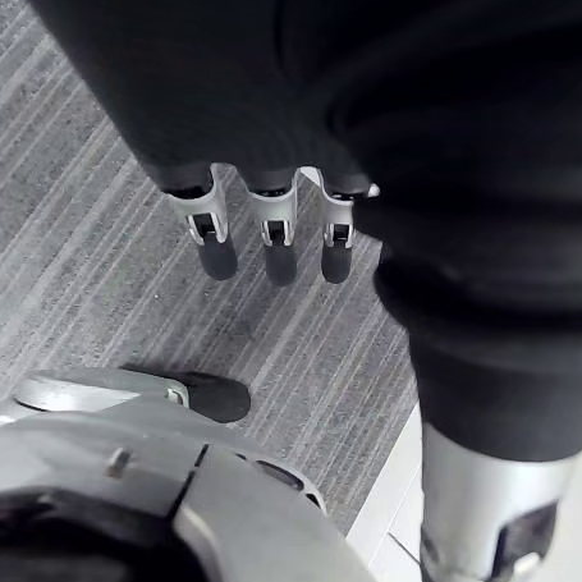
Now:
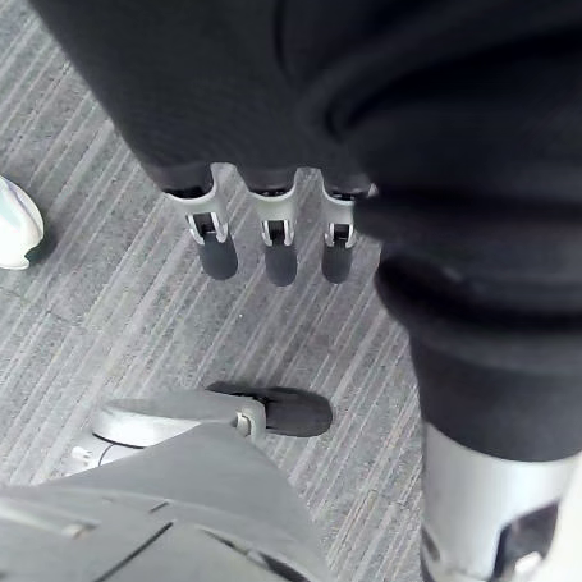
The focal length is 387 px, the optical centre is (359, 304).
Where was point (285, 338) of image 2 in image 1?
[204, 322]
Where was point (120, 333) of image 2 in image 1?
[17, 307]
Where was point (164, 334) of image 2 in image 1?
[68, 311]
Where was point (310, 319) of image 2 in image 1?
[231, 304]
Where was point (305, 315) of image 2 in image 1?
[226, 299]
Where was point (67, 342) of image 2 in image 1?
out of view
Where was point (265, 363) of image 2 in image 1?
[181, 347]
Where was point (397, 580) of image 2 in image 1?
hidden
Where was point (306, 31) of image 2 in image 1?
on the gripper
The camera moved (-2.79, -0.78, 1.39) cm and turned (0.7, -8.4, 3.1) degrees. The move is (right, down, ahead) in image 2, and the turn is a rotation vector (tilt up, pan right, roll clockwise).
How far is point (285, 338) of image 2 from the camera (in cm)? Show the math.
Same point in image 1: (204, 322)
Lens distortion: small
With the camera's turn undone = (204, 322) rotated by (-0.7, 8.4, -3.1) degrees = (268, 332)
Disparity in x = 268 - 285 = -17 px
Pixels from centre = 268 - 359 = -91 px
Depth = (focal length · move right - pixels from centre · move ahead) / disparity = (387 · (-2.79) - (-91) · 1.39) / (-17) = (-1079.73 - (-126.49)) / (-17) = -953.24 / (-17) = 56.1 cm
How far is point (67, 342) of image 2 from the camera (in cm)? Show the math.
Same point in image 1: out of view, so can't triangulate
Estimated depth ≈ 53.3 cm
